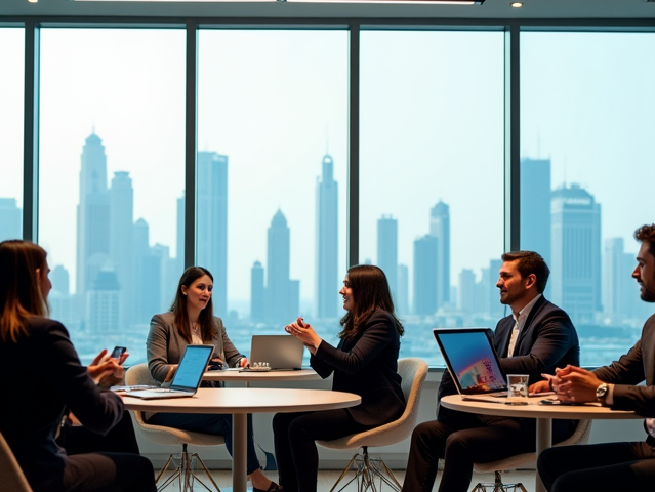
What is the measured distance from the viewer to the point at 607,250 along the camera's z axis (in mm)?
7385

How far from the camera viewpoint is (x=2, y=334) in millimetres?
2607

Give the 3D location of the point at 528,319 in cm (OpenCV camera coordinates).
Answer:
(93, 34, 432)

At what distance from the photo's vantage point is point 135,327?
7.16 meters

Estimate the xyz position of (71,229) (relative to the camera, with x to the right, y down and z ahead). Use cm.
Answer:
(-200, -13, 713)

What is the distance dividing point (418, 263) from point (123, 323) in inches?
93.0

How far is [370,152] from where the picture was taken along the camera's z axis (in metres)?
7.28

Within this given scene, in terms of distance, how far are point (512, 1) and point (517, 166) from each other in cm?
125

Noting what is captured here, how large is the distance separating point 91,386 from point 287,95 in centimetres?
487

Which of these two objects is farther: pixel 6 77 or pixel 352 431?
pixel 6 77

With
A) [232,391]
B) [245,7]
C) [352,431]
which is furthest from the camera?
[245,7]

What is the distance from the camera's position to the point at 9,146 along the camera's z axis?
707 centimetres

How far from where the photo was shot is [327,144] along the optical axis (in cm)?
729

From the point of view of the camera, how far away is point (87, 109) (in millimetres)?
7164

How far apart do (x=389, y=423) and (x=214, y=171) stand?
10.2ft

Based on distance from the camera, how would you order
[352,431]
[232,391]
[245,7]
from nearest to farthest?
1. [232,391]
2. [352,431]
3. [245,7]

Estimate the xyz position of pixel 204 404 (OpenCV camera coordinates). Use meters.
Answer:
(-0.43, 0.55, 3.17)

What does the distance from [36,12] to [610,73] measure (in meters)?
4.49

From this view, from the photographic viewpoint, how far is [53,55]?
720cm

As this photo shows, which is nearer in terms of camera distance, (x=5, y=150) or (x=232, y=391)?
(x=232, y=391)

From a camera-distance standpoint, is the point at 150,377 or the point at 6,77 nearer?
the point at 150,377

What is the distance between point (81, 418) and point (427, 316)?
189 inches

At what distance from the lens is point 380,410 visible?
4.73m
